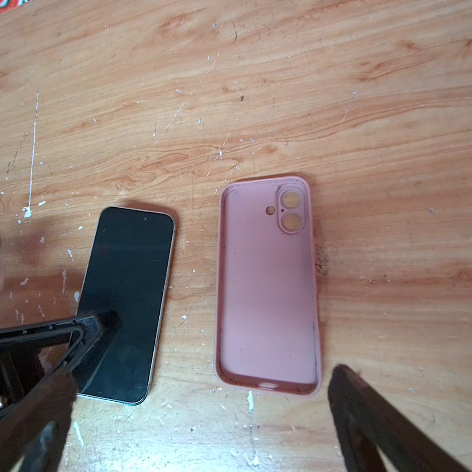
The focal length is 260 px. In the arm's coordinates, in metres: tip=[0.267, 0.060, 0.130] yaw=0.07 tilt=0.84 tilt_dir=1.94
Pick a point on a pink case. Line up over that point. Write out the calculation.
Pink case: at (268, 353)
Spot straight below the gripper: (249, 350)
Error right in the image ~ 0.013 m
Error up in the image ~ -0.002 m
Image right, in the arm's axes = (cos(yaw), sin(yaw)) = (cos(0.07), sin(0.07)) = (0.998, 0.070)
Image up, in the arm's axes = (-sin(yaw), cos(yaw)) = (-0.070, 0.998)
Move = error right * image right + error up * image up = 0.013 * (0.998, 0.070) + (-0.002) * (-0.070, 0.998) = (0.013, -0.001) m
New position = tip + move = (0.267, 0.060) + (0.013, -0.001) = (0.280, 0.059) m
Length of the move = sqrt(0.013**2 + (-0.001)**2) = 0.013 m
Lined up before the move (within 0.02 m)? 0.013 < 0.02, so yes
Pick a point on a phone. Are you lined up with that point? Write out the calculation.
Phone: at (131, 251)
Spot straight below the gripper: (249, 350)
Error right in the image ~ -0.102 m
Error up in the image ~ 0.077 m
Image right, in the arm's axes = (cos(yaw), sin(yaw)) = (cos(0.07), sin(0.07)) = (0.998, 0.070)
Image up, in the arm's axes = (-sin(yaw), cos(yaw)) = (-0.070, 0.998)
Move = error right * image right + error up * image up = -0.102 * (0.998, 0.070) + 0.077 * (-0.070, 0.998) = (-0.107, 0.070) m
New position = tip + move = (0.267, 0.060) + (-0.107, 0.070) = (0.160, 0.130) m
Length of the move = sqrt((-0.107)**2 + 0.070**2) = 0.128 m
Lined up (within 0.02 m)? 0.128 >= 0.02, so no
